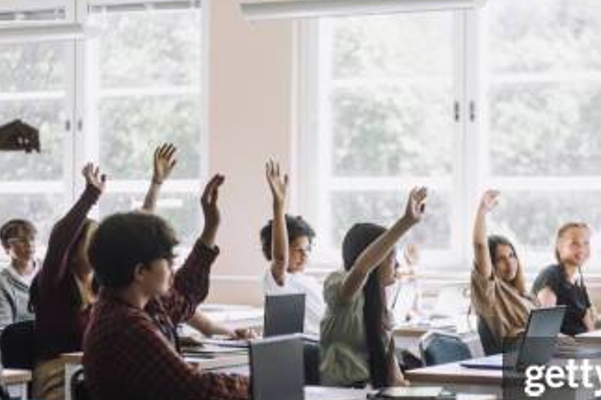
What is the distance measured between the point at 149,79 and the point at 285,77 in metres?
1.12

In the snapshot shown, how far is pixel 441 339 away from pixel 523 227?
321cm

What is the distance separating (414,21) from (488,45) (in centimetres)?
52

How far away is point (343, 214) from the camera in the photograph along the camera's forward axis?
28.6 ft

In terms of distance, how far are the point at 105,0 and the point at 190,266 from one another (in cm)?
540

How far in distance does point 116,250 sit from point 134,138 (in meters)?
6.19

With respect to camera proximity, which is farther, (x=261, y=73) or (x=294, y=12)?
(x=261, y=73)

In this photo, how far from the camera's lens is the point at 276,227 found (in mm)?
5876

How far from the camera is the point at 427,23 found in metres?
8.50

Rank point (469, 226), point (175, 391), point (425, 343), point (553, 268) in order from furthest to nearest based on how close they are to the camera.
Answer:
point (469, 226), point (553, 268), point (425, 343), point (175, 391)

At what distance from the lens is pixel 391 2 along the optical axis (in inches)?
284

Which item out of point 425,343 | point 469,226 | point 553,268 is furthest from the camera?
point 469,226

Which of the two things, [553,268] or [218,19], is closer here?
[553,268]

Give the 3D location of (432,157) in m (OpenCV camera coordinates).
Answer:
(0.82, -0.27, 8.45)

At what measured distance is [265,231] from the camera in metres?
6.23

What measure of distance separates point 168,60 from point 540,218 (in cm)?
280

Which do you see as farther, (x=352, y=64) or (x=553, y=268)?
(x=352, y=64)

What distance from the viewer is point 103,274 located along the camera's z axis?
10.7ft

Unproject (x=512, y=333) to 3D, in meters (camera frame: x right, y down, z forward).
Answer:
(0.86, 0.54, 5.43)

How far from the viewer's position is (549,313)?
457cm

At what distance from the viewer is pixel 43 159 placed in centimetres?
982

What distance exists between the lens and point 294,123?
871cm

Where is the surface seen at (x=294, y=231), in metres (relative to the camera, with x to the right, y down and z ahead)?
(-0.03, 0.15, 6.34)
